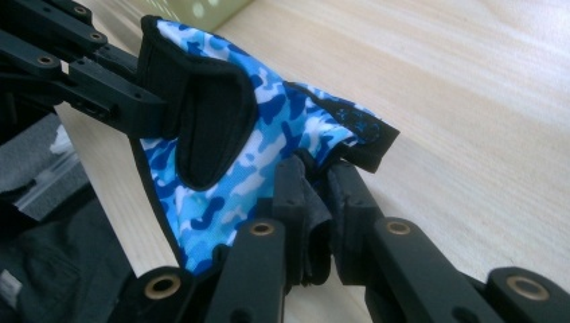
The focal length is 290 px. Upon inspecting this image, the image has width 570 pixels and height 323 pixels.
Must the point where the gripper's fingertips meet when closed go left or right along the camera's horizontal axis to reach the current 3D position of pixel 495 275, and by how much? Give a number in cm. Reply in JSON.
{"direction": "right", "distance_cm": 3.2}

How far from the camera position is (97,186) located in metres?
0.193

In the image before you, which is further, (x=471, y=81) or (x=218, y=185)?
(x=471, y=81)

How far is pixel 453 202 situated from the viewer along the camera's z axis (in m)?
0.126

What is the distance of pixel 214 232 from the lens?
0.094 metres

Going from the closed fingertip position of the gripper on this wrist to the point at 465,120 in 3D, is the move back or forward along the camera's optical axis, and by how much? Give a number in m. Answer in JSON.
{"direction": "forward", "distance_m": 0.031}

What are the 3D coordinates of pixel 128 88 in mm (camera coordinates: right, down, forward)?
(-68, -32, 126)

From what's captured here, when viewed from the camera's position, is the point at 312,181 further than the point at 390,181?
No

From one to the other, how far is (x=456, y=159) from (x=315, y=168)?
0.082 metres

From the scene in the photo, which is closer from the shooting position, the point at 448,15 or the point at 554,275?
the point at 554,275

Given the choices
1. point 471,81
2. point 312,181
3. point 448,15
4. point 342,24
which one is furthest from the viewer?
point 342,24

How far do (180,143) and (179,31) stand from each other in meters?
0.038

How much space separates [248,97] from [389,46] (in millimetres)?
130

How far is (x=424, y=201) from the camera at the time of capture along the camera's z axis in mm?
130

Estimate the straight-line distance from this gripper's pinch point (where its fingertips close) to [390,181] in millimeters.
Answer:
49

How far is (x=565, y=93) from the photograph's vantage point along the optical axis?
136 mm

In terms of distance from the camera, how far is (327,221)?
0.266ft

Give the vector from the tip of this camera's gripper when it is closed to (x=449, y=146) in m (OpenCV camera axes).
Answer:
(0.070, -0.014, 0.027)

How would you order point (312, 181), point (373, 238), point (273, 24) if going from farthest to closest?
1. point (273, 24)
2. point (312, 181)
3. point (373, 238)

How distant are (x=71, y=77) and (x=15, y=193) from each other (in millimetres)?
1446

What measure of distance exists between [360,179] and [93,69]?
120 millimetres

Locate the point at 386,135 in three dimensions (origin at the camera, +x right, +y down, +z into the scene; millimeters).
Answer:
(33, -8, 94)

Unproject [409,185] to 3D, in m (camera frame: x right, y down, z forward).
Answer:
(0.058, 0.011, 0.135)

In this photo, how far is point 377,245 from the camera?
6.5cm

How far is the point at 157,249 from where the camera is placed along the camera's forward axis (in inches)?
6.15

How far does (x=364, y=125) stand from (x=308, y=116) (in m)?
0.018

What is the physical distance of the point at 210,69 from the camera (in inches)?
3.68
